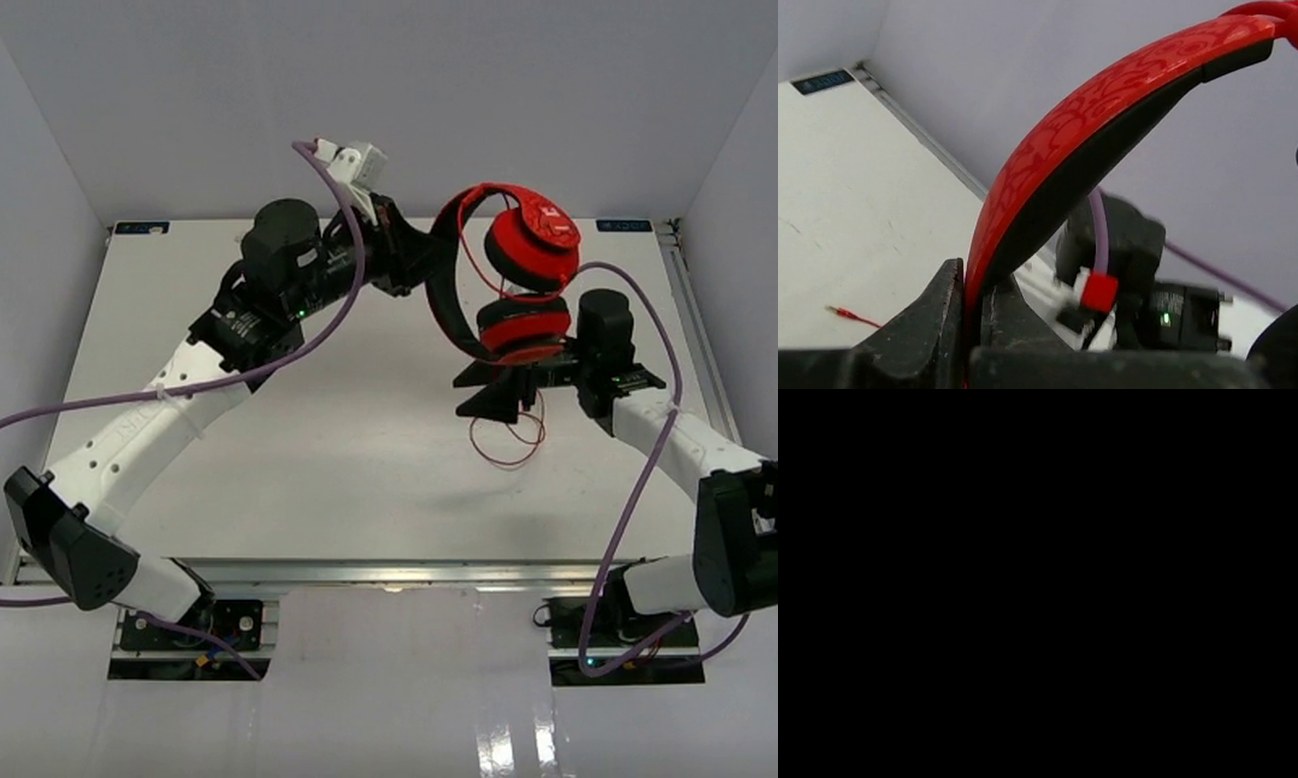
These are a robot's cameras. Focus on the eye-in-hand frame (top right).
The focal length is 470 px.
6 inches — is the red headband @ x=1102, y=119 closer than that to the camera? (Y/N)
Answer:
Y
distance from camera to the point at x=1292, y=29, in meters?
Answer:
Close to 0.10 meters.
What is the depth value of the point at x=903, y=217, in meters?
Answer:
It's 0.67 meters away.
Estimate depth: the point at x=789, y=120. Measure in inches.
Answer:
Estimated at 26 inches.
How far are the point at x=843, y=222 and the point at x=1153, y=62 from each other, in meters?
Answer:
Looks like 0.58 meters.
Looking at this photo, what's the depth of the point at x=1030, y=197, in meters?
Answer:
0.10 meters, roughly.
